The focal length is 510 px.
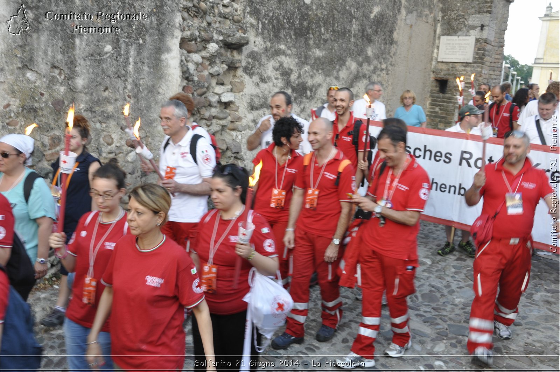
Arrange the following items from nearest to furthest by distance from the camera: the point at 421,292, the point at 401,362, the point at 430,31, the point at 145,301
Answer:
the point at 145,301 < the point at 401,362 < the point at 421,292 < the point at 430,31

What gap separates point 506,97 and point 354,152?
7.22 metres

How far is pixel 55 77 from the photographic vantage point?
18.0ft

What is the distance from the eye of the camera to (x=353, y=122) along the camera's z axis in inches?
247

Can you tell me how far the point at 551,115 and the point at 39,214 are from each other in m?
6.36

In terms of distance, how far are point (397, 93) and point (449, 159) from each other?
20.7 feet

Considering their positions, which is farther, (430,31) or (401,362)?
(430,31)

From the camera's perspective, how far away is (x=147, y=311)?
275 cm

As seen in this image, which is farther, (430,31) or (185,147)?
(430,31)

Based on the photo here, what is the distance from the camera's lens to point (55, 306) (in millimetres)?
4879

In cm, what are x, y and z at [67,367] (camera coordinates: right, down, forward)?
(-176, 151, 423)

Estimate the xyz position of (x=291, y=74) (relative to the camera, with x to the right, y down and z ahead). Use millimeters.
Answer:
(203, -2049, 9414)

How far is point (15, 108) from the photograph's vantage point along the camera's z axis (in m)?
5.21

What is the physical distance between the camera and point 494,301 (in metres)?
4.58

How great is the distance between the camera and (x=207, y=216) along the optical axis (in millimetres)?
3514

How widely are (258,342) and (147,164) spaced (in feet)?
6.32

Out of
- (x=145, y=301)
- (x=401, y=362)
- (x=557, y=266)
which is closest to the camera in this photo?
(x=145, y=301)

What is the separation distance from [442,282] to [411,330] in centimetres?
141

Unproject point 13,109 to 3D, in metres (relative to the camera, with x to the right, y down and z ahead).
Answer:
(-2.71, -0.78, 5.20)

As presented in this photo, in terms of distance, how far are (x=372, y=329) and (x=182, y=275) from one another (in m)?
2.26

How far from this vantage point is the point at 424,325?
536cm

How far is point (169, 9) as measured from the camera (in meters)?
6.57

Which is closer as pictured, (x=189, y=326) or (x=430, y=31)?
(x=189, y=326)
